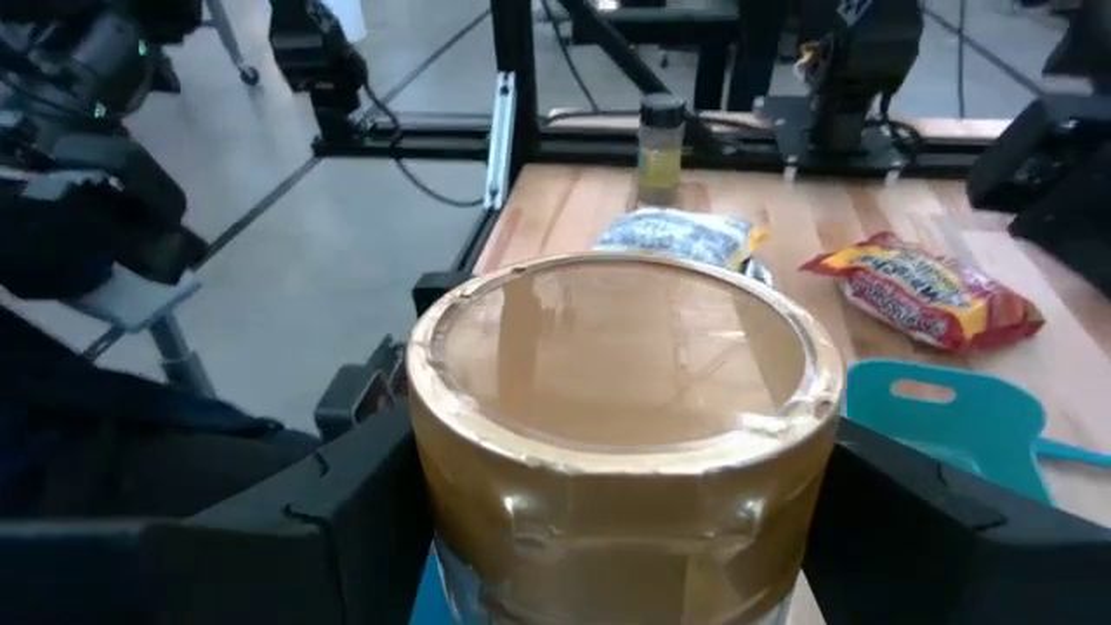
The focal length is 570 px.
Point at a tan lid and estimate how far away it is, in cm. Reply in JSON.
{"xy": [608, 363], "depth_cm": 9.1}
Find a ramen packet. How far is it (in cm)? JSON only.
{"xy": [924, 292], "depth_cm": 40.0}
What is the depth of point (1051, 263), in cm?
49.6
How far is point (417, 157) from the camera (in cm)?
72.2
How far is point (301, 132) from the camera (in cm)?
298.3
